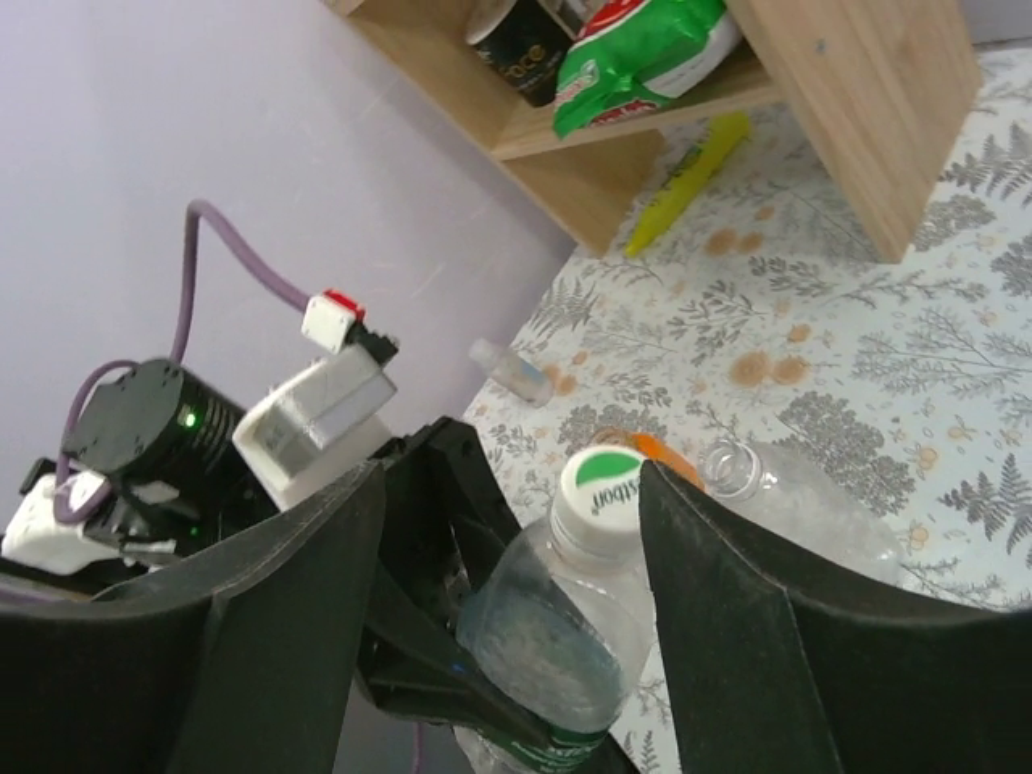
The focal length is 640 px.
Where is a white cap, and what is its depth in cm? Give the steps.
Pixel: (597, 528)
Edges: (594, 559), (600, 445)
Span in pixels = √((600 - 594)² + (559 - 445)²) = 114 px
Actual span ≈ 3.6 cm
Distance = focal length × actual span / span in pixels = 640 × 3.6 / 114 = 20.2 cm
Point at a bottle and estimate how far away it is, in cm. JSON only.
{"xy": [557, 628], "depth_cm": 22.4}
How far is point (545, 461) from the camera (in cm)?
74.2
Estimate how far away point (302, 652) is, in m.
0.095
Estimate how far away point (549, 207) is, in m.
0.790
